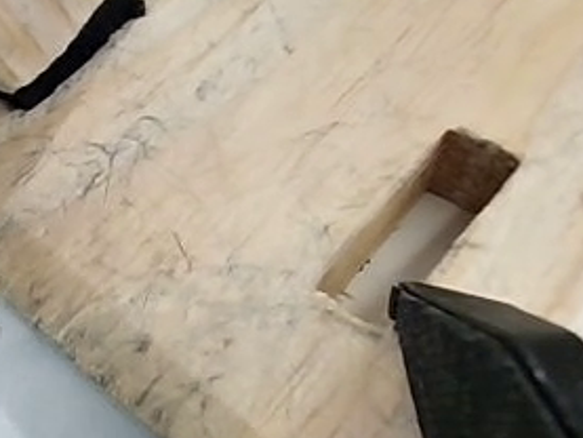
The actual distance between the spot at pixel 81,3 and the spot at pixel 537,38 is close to 98 mm.
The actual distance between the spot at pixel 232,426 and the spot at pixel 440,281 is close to 42 mm.
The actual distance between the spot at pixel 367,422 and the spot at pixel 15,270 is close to 73 mm.
